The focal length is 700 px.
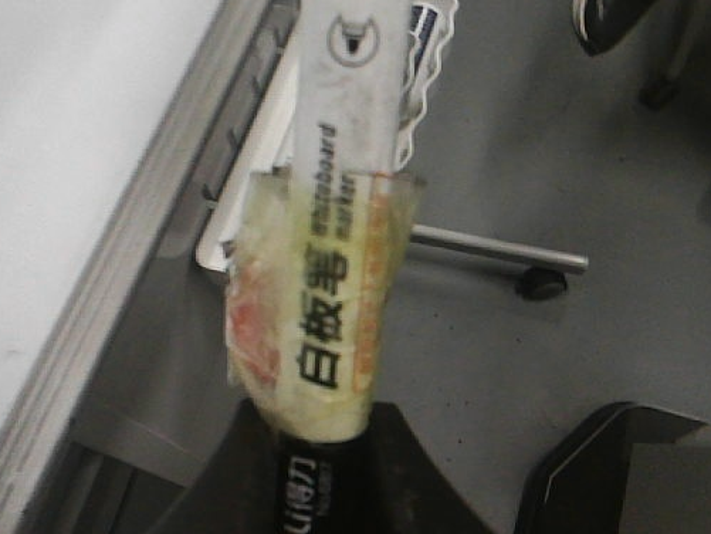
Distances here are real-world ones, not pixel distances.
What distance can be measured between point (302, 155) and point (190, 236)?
0.32 metres

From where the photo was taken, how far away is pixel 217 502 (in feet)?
0.27

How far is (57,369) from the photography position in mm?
223

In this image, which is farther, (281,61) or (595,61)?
(595,61)

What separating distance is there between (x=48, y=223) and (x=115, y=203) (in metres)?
0.03

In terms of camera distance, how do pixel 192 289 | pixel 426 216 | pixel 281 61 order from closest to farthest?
1. pixel 192 289
2. pixel 281 61
3. pixel 426 216

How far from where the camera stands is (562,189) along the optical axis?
1.25m

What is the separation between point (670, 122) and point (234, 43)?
120.3 cm

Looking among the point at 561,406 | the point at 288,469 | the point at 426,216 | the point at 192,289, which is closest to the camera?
the point at 288,469

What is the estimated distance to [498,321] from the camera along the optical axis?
1155 millimetres

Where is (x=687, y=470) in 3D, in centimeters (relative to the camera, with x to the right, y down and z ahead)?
(34.5, 21.2, 75.9)

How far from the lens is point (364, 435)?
0.333ft

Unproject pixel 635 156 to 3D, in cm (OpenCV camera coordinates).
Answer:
(49.5, -19.6, 127.4)

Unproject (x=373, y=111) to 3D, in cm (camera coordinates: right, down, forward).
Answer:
(0.2, -1.9, 8.6)

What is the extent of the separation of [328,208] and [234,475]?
3.5 centimetres

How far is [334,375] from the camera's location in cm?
9.4

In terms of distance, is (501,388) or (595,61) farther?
(595,61)

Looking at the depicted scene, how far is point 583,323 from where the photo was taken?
114.9 cm

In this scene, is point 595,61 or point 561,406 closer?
point 561,406

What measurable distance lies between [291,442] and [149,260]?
0.16 meters

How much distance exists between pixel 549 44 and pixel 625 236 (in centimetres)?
43.0

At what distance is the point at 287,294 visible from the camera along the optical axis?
9.4 cm

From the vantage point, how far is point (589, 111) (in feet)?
4.33
